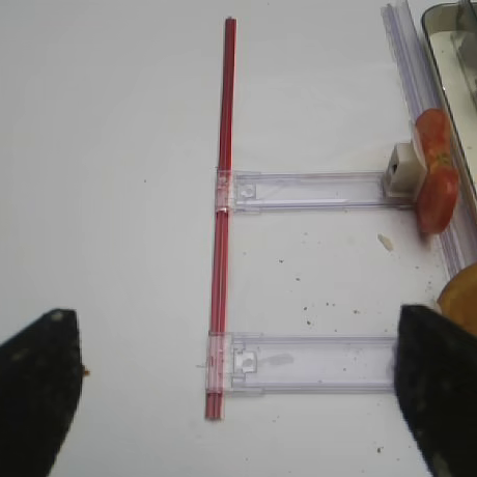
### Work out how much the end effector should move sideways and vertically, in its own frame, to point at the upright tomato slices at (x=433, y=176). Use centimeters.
13.7 to the right / 2.7 down

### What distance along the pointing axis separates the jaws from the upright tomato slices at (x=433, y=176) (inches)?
9.2

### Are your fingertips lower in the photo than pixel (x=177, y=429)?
no

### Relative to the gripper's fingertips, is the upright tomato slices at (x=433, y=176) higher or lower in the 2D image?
higher

